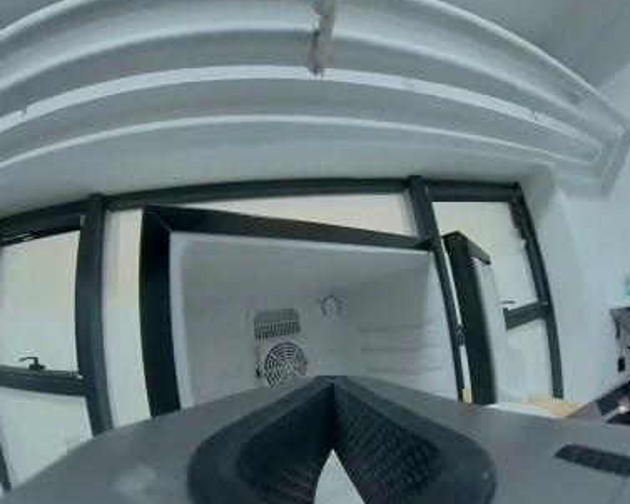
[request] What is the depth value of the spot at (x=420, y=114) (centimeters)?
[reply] 110.0 centimeters
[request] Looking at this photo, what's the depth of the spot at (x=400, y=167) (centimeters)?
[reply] 122.5 centimeters
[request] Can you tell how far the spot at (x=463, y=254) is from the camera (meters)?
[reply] 0.367 meters
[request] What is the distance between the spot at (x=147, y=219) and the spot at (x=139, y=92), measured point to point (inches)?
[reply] 40.9 inches
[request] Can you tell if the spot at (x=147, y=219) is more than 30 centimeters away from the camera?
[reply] no
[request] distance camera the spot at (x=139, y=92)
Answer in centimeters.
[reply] 79.3 centimeters
